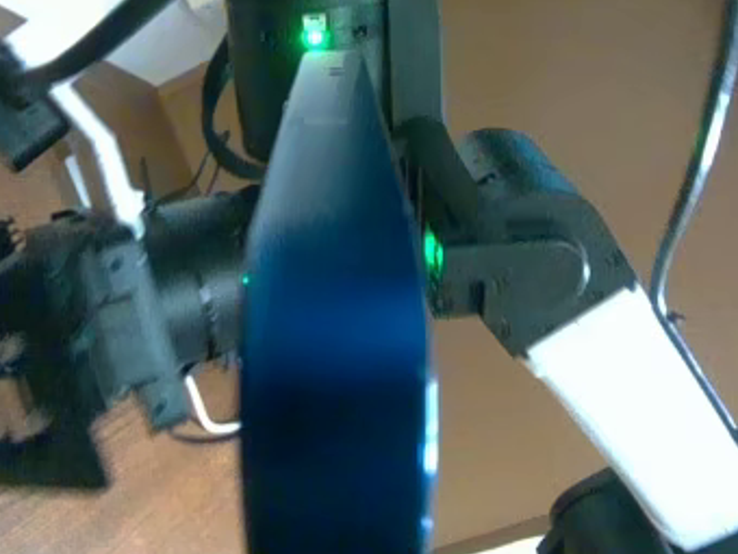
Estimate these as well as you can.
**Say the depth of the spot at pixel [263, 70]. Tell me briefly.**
Somewhere near 23.0 cm.

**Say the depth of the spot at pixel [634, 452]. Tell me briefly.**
Somewhere near 33.9 cm.

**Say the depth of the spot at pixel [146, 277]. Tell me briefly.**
Somewhere near 21.5 cm.

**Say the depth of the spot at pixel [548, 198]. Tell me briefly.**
Somewhere near 26.0 cm.

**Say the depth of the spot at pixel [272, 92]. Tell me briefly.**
Somewhere near 23.1 cm.

